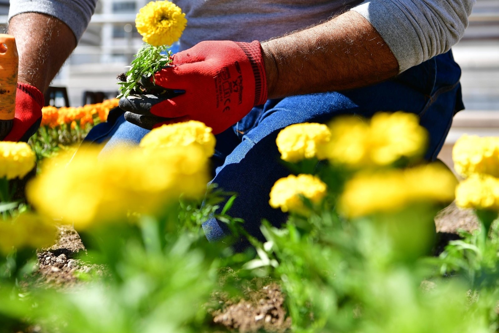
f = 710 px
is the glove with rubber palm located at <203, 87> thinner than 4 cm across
Nope
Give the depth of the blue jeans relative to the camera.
Around 97.4 cm
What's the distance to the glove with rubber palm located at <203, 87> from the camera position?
Around 80.5 cm
